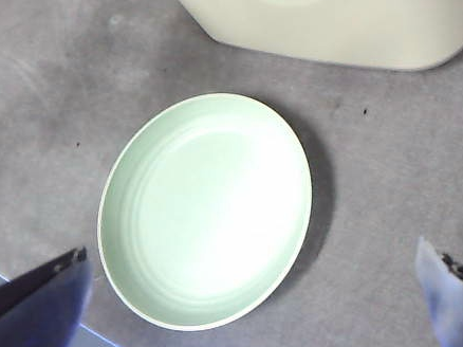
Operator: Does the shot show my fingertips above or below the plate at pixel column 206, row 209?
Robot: below
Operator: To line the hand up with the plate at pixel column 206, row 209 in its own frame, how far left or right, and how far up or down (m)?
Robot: 0.045 m to the left / 0.110 m down
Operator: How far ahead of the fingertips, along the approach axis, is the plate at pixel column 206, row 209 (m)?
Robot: approximately 0.255 m
